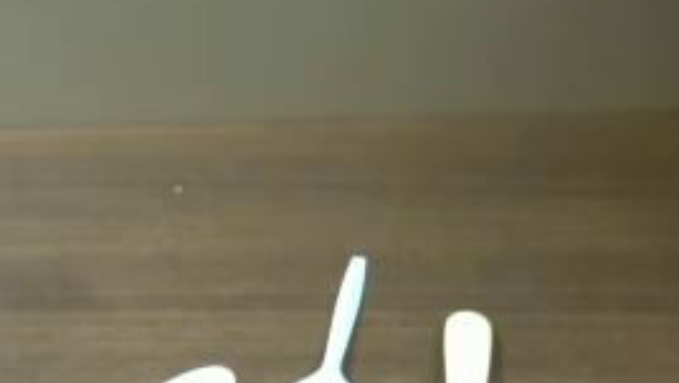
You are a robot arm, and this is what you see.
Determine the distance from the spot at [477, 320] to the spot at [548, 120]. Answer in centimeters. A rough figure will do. 26 cm
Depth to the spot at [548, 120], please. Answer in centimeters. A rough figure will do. 63 cm
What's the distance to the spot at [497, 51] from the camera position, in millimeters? 616 mm
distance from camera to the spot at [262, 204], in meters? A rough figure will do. 0.52 m
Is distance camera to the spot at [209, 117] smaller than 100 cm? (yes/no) Yes
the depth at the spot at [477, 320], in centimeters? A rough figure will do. 41 cm
